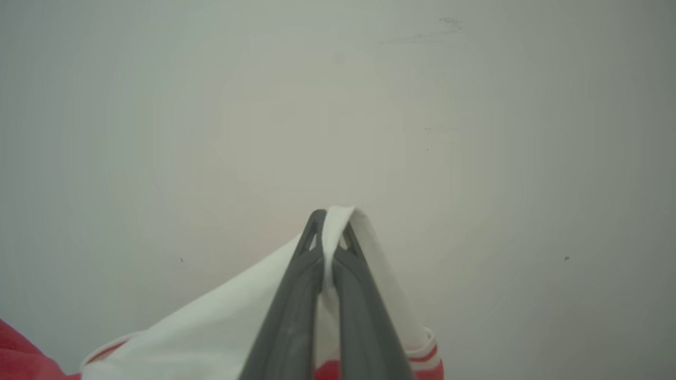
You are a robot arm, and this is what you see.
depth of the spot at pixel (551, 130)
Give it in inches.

Looks like 11.9 inches.

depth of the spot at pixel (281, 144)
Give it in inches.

Looks like 14.4 inches.

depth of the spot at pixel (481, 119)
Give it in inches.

Looks like 12.4 inches.

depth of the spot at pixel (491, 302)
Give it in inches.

Looks like 14.1 inches.

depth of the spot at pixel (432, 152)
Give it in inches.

Looks like 13.1 inches.

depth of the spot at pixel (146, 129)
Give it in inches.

Looks like 15.7 inches.

